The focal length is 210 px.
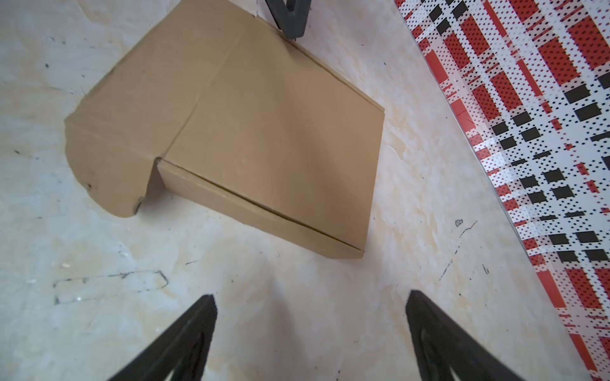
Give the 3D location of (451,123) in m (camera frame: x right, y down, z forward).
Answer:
(0.267, -0.110, 0.401)

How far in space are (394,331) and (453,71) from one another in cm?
48.3

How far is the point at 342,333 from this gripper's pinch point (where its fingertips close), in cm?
12.9

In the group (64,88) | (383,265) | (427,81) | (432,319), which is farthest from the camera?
(427,81)

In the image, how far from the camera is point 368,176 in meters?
0.19

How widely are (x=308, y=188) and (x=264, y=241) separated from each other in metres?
0.06

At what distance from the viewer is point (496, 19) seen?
37.6 cm

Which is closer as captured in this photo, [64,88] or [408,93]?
[64,88]

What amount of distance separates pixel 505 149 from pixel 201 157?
1.786 ft

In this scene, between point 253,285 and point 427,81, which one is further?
point 427,81

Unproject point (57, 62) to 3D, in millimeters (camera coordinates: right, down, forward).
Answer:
(-185, -85, 157)

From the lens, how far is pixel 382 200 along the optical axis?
0.867ft

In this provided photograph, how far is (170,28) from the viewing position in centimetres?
14.9

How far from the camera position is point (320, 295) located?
195 millimetres

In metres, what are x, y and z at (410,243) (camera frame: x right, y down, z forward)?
(0.126, 0.067, 0.265)

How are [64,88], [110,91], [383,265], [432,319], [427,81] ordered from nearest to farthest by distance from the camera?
[432,319] → [110,91] → [64,88] → [383,265] → [427,81]

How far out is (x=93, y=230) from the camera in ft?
0.46

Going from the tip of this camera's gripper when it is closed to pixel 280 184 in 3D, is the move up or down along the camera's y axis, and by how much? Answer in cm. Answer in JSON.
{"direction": "up", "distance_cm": 5.1}

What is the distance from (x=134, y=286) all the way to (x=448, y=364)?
177 mm

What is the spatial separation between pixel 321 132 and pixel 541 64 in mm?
436

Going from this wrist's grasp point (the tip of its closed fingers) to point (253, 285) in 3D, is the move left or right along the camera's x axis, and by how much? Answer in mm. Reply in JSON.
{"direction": "left", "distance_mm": 44}

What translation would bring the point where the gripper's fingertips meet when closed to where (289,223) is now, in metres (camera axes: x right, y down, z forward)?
(-0.012, -0.026, 0.054)

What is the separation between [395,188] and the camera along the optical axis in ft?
0.92

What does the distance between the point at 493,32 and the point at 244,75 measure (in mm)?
475

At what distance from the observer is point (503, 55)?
38.4 centimetres

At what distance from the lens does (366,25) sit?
1.193 feet
